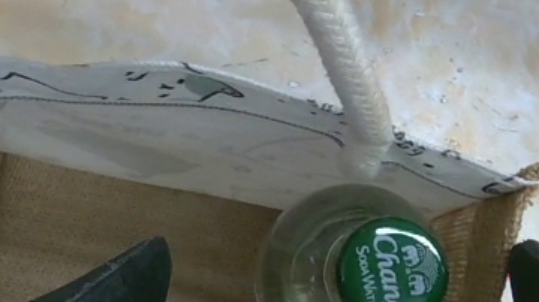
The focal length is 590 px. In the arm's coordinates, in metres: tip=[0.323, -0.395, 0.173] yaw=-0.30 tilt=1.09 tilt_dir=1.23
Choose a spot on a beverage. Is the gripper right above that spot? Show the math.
Beverage: pixel (354, 277)
Where the gripper would land: (340, 256)
Offset right in the image ≈ 0.002 m
Offset up in the image ≈ -0.007 m
Image right, in the arm's axes = (cos(yaw), sin(yaw)) = (cos(-0.30), sin(-0.30)) = (0.955, -0.296)
Image up, in the arm's axes = (-sin(yaw), cos(yaw)) = (0.296, 0.955)
Move = offset right · image right + offset up · image up = 0.002 · (0.955, -0.296) + (-0.007) · (0.296, 0.955) = (0.000, -0.007) m
Goal = tip + move = (0.323, -0.395) + (0.000, -0.007) = (0.323, -0.402) m
Length of the move = √(0.000² + (-0.007)²) = 0.007 m
Lined up (within 0.02 m)? 0.007 < 0.02, so yes
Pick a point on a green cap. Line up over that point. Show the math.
Green cap: pixel (391, 271)
Where the gripper would land: (340, 256)
Offset right in the image ≈ 0.011 m
Offset up in the image ≈ -0.005 m
Image right, in the arm's axes = (cos(yaw), sin(yaw)) = (cos(-0.30), sin(-0.30)) = (0.955, -0.296)
Image up, in the arm's axes = (-sin(yaw), cos(yaw)) = (0.296, 0.955)
Move = offset right · image right + offset up · image up = 0.011 · (0.955, -0.296) + (-0.005) · (0.296, 0.955) = (0.009, -0.008) m
Goal = tip + move = (0.323, -0.395) + (0.009, -0.008) = (0.332, -0.403) m
Length of the move = √(0.009² + (-0.008)²) = 0.012 m
Lined up already (within 0.02 m)? 0.012 < 0.02, so yes
